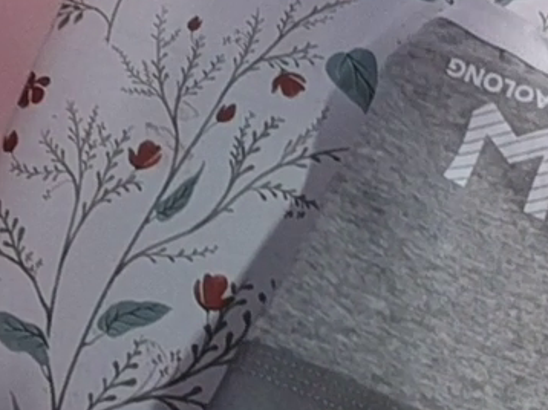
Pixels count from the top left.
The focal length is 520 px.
Query: At what distance from the camera does the spot at <100, 251> appear (mm)? Number only.
Result: 162
Query: Is the spot at <297, 23> or is the spot at <475, 84> the farther one from the camera?
Result: spot at <297, 23>
Query: Is the distance from the camera to the spot at <461, 214> smaller than the distance from the camera to the spot at <97, 22>?
Result: Yes
Query: How far is the spot at <297, 23> to the spot at <467, 49> (mm)? Number only.
Result: 65
Query: Give an estimate of the distance between the spot at <461, 214> and the spot at <100, 251>. Answer in mm. Number only.
Result: 114
